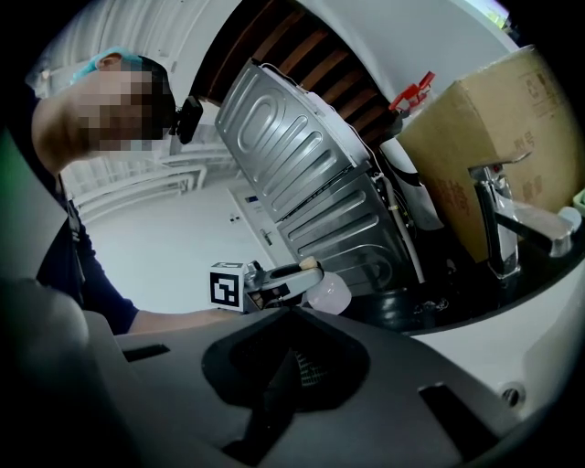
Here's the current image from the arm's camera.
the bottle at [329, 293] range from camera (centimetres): 22.6
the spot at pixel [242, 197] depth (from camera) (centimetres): 238.2
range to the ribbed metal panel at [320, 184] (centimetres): 51.0
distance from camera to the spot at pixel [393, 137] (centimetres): 70.4
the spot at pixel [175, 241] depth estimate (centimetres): 145.0
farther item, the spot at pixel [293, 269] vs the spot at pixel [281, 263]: spot at pixel [281, 263]
